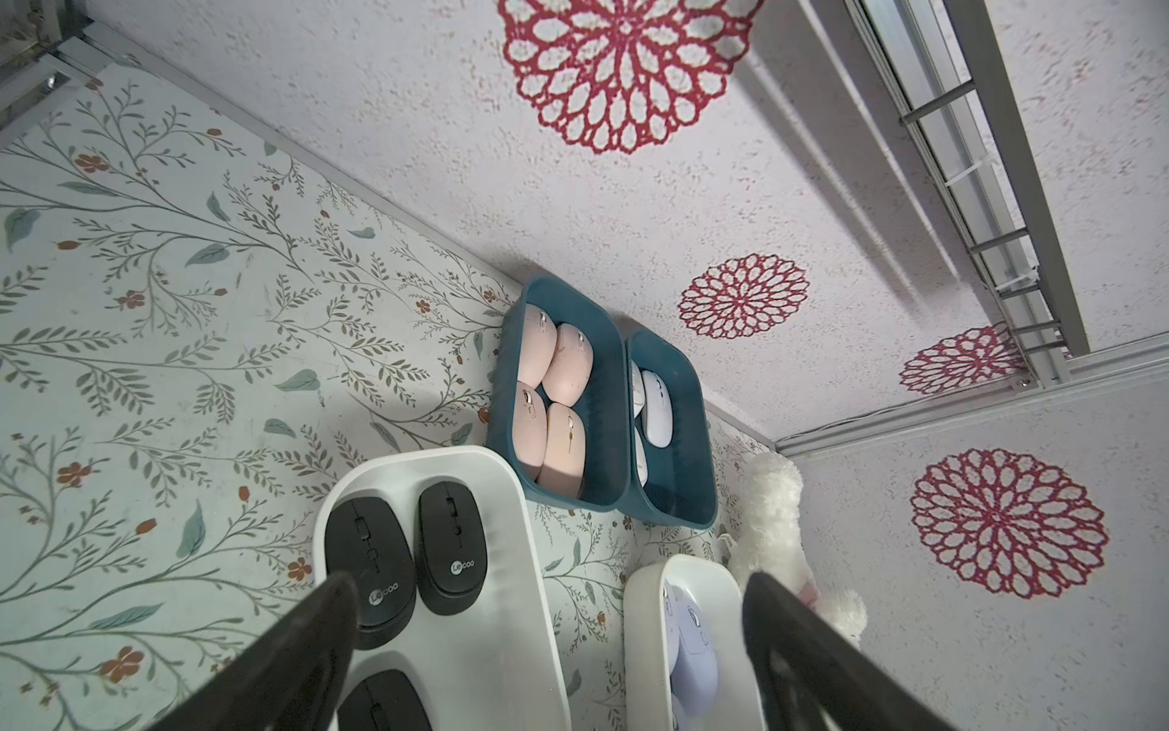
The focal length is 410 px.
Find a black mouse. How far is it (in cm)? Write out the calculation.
Position in the image: (452, 544)
Endpoints: (416, 547), (485, 547)
Span in the image = 485 − 416 = 69 px
True span ≈ 5.6 cm
Depth = focal length × true span / span in the image = 410 × 5.6 / 69 = 33.3 cm
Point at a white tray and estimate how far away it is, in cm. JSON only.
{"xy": [481, 661], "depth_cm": 34.1}
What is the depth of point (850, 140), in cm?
40.5
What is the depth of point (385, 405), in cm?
37.4
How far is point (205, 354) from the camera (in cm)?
30.2
